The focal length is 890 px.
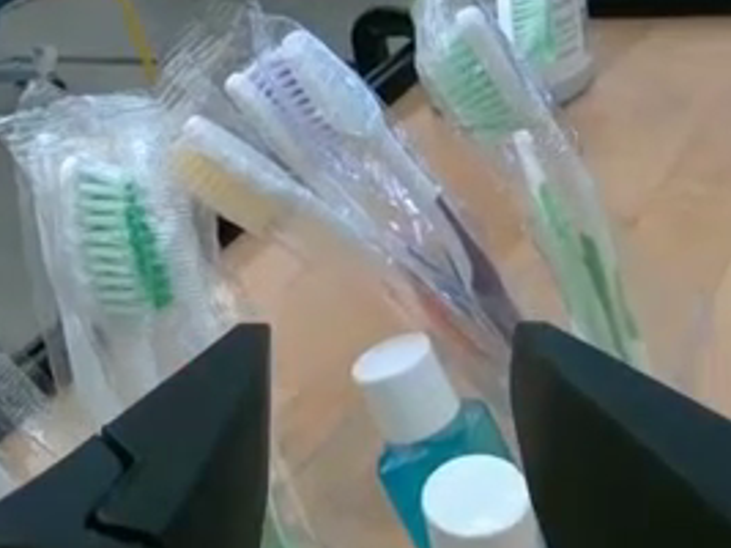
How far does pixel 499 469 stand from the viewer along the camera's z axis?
0.629ft

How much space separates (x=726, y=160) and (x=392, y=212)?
0.967 feet

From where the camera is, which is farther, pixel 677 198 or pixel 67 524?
pixel 677 198

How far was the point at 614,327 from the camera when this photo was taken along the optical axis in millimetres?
216

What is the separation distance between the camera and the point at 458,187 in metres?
0.49

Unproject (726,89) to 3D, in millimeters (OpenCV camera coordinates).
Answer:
(208, -108, 520)

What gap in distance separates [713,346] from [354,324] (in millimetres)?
150

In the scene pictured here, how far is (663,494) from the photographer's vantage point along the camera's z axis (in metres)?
0.07

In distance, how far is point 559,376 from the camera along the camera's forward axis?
9.2cm

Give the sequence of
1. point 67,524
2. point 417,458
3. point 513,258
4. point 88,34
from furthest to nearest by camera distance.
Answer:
point 88,34 > point 513,258 > point 417,458 > point 67,524

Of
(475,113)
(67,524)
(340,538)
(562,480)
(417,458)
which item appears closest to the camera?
(67,524)

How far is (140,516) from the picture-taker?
0.06 meters

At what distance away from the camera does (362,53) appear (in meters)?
0.69

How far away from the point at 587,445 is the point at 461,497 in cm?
10.5

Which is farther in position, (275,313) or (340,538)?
(275,313)

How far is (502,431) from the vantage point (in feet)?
0.79

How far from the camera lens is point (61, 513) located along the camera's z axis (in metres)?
0.06

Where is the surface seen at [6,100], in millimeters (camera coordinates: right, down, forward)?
(-1533, -740, 3643)

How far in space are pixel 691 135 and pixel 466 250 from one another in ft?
0.99

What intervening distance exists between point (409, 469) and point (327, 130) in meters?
0.09

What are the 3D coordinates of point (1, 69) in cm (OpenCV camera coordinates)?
(-156.4, -87.3, 364.8)

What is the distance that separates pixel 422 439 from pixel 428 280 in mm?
40

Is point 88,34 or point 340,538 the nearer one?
point 340,538
